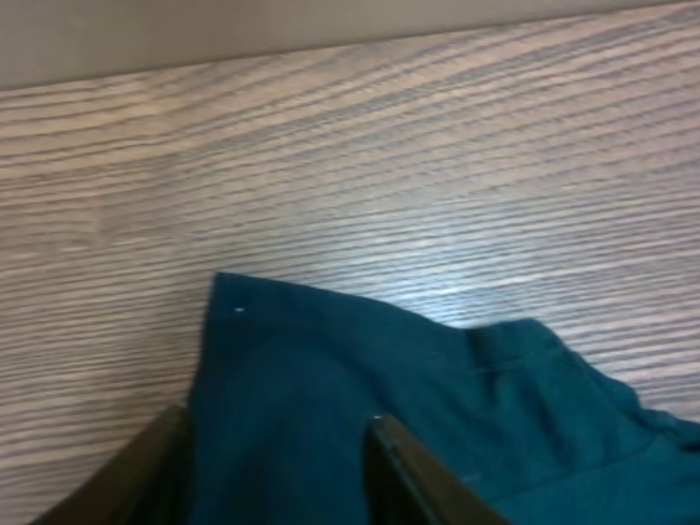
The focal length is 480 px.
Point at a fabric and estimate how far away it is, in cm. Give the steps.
Location: (325, 358)
Edges: (190, 399), (636, 399)
Size in pixels = 636 - 190 = 446 px
Actual size ≈ 16.6 cm
Distance = focal length × actual size / size in pixels = 480 × 16.6 / 446 = 17.9 cm
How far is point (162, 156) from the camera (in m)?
0.210
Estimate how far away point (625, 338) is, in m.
0.181
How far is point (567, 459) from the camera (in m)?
0.169
